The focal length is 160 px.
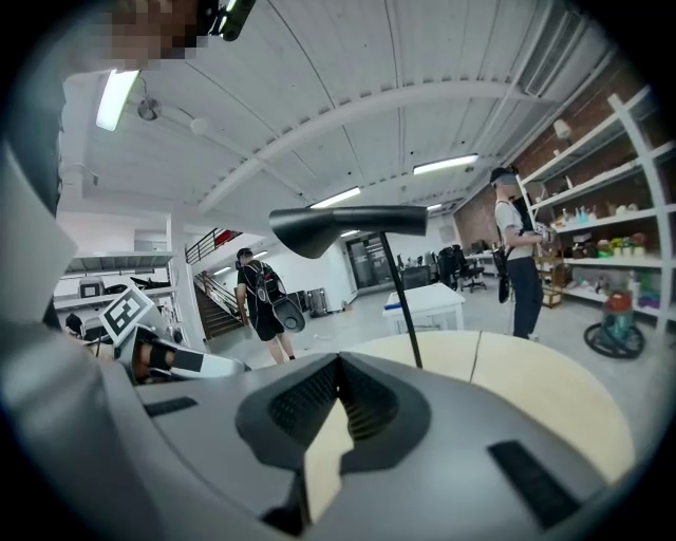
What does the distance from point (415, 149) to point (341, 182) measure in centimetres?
146.8

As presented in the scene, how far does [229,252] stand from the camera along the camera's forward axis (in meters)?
4.46

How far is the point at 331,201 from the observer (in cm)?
267.2

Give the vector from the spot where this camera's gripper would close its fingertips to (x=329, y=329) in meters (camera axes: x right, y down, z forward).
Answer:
(-0.247, 1.175, 3.393)

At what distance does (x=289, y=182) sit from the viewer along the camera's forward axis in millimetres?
2398

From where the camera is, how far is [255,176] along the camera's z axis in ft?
6.67

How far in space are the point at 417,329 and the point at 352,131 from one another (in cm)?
298.0

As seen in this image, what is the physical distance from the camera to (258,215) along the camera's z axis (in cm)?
322.6

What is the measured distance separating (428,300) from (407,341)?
25.10 inches

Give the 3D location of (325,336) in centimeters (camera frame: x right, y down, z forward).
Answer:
(-29.0, 124.4, 309.3)

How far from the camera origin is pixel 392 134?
1765 mm

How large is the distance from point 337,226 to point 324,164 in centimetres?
256.3

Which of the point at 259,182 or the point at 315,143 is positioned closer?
the point at 315,143

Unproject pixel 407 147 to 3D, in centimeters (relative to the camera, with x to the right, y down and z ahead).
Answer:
(108.5, -207.3, 205.9)

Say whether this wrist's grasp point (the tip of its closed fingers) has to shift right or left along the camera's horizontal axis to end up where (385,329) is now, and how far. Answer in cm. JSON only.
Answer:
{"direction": "right", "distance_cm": 82.0}

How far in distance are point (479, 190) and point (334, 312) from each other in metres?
5.49

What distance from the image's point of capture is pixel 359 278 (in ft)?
15.67

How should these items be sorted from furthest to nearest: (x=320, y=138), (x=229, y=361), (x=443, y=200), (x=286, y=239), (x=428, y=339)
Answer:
(x=443, y=200) > (x=320, y=138) > (x=428, y=339) > (x=286, y=239) > (x=229, y=361)

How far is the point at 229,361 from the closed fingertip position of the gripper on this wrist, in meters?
0.11

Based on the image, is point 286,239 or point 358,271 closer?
point 286,239

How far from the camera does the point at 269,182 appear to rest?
2283 mm

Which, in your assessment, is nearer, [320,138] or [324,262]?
[320,138]

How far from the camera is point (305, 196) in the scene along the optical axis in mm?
3002

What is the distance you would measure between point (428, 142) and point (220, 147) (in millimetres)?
2982

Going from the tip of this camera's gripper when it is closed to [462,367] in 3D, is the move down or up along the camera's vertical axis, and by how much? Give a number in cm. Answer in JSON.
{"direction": "down", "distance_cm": 23.3}

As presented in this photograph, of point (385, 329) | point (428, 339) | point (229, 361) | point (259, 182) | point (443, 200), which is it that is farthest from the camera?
point (443, 200)

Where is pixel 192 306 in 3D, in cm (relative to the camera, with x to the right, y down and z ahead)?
(-370.0, 79.9, 310.9)
